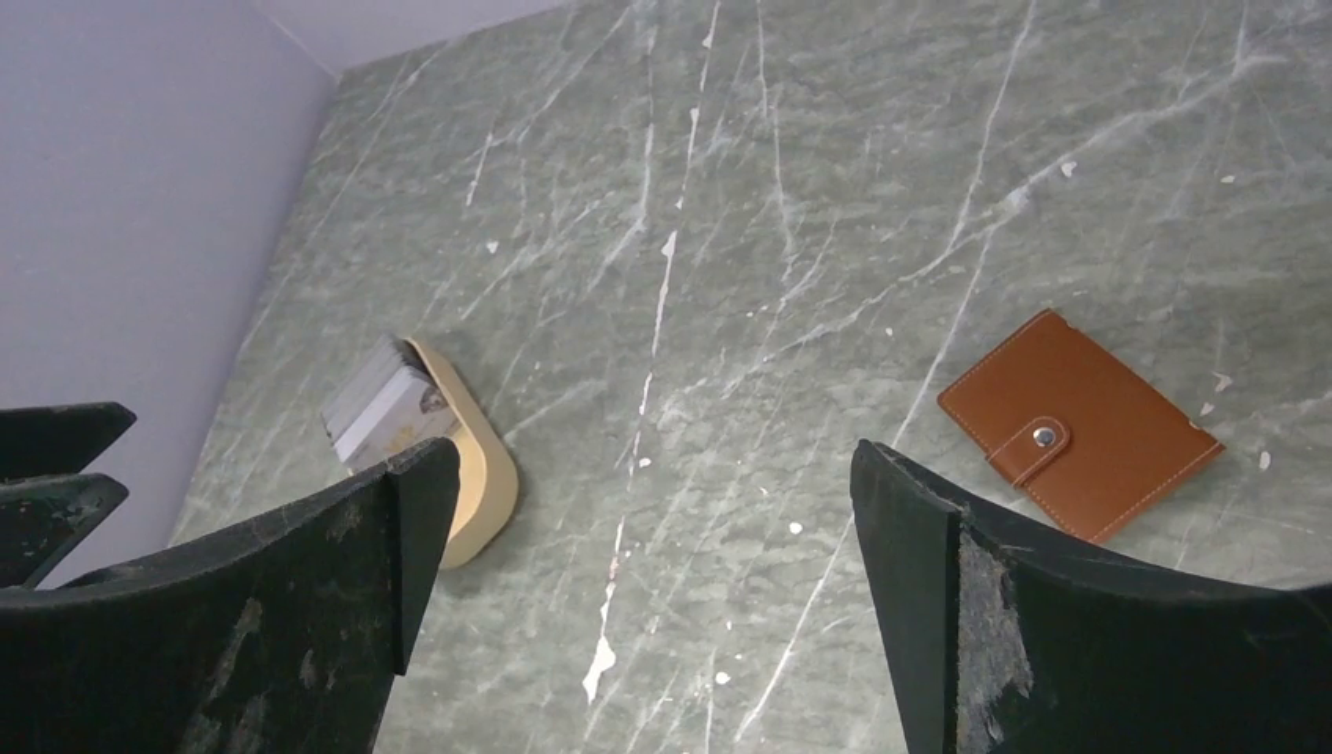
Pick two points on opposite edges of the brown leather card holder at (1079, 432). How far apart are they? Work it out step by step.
Physical span ≈ 8.0 cm
Opposite edges: (1023, 488), (1128, 369)
Apparent span = sqrt((1128 - 1023)^2 + (488 - 369)^2) = 159 px
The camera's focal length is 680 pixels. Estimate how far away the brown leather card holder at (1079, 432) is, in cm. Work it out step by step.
Depth = focal length * physical span / apparent span = 680 * 8.0 / 159 = 34.2 cm
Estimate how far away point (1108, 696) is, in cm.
6.2
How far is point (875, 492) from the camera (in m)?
0.129
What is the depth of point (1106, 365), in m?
0.345
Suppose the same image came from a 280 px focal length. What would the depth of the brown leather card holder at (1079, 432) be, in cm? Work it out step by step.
Depth = focal length * physical span / apparent span = 280 * 8.0 / 159 = 14.1 cm
